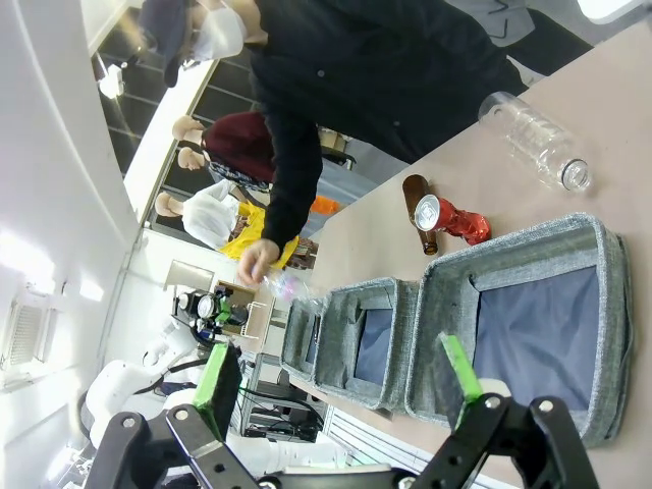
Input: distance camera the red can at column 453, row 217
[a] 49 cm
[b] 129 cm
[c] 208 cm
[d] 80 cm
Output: a
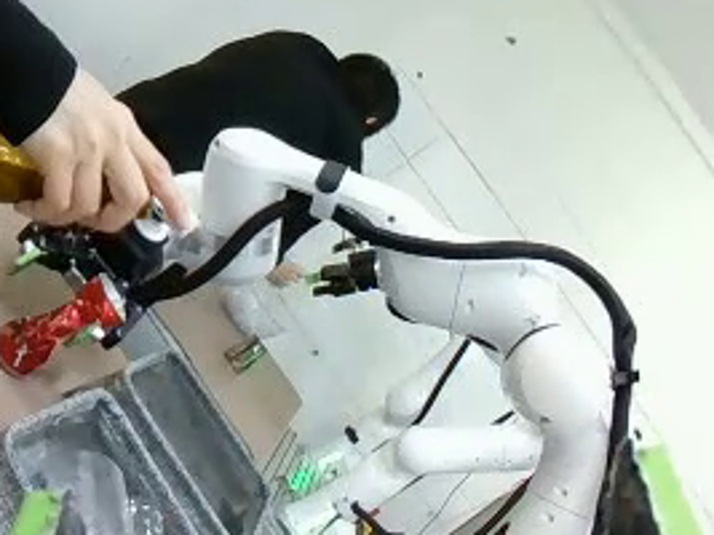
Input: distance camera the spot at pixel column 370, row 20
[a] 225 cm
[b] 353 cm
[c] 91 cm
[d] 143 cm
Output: b
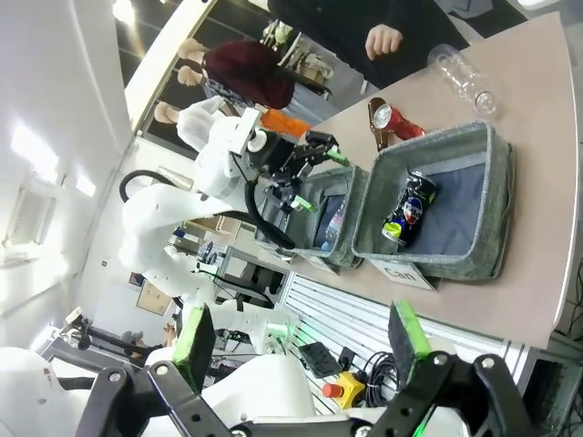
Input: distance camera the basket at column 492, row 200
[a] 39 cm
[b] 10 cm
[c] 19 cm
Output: a
